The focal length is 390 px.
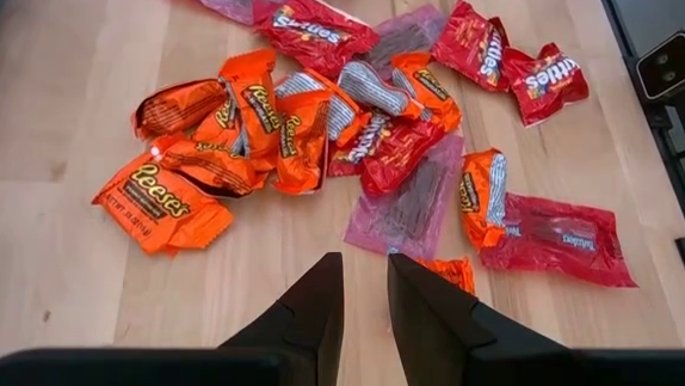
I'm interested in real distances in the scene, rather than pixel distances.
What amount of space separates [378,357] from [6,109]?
0.293 meters

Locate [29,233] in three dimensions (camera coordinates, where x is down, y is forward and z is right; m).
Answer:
(0.024, 0.226, -0.188)

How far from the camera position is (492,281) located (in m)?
0.264

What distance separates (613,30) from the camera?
15.51 inches

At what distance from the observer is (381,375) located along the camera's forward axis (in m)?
0.229

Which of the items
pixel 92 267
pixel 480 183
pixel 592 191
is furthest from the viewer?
pixel 592 191

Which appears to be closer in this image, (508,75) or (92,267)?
(92,267)

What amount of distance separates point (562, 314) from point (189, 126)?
0.286 m

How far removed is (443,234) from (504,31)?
200 millimetres

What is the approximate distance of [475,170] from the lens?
0.276 meters

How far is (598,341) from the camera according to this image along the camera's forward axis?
0.261 meters

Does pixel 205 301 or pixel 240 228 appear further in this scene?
pixel 240 228

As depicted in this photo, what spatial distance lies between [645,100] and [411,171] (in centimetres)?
24.8

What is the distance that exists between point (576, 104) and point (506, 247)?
0.554 feet

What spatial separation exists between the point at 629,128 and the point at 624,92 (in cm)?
4.0

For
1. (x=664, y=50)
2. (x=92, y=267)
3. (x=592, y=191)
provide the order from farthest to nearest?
(x=664, y=50), (x=592, y=191), (x=92, y=267)

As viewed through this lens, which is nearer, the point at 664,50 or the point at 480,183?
the point at 480,183

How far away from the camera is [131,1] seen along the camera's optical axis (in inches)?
12.06

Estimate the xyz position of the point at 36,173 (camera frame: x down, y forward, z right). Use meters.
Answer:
(-0.012, 0.240, -0.195)

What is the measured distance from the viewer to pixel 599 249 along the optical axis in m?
0.280

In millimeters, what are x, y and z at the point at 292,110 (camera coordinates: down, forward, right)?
(-56, 264, -34)

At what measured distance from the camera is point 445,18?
0.355 m

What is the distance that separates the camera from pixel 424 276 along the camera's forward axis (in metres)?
0.088
